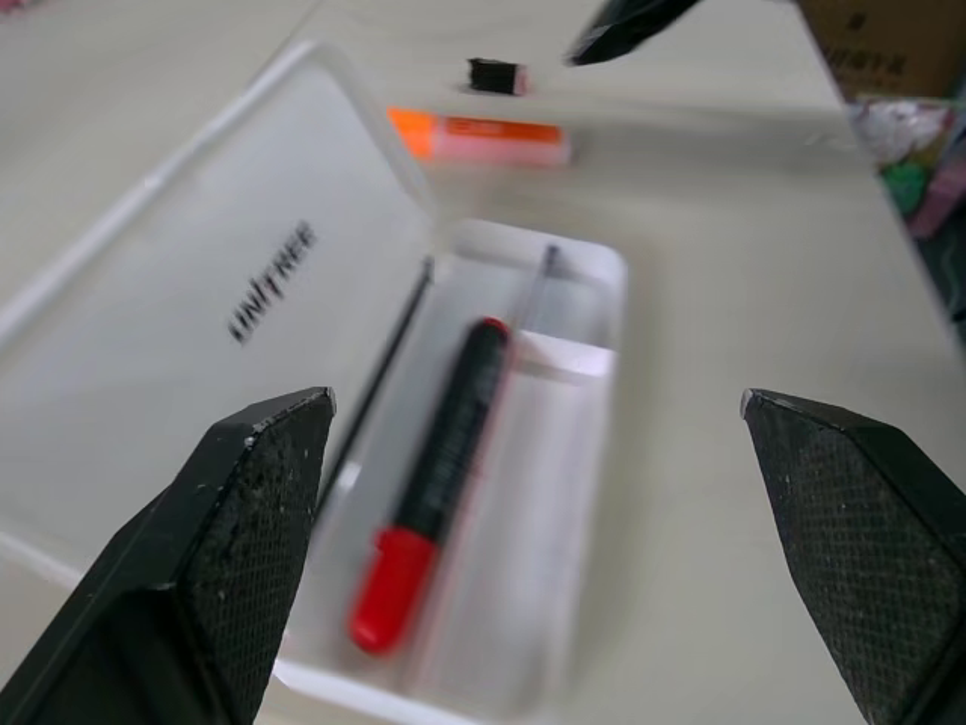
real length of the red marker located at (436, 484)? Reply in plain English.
It's about 12.2cm long.
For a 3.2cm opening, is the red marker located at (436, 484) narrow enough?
yes
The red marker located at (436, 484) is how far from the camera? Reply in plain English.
The red marker located at (436, 484) sits about 18.7cm away.
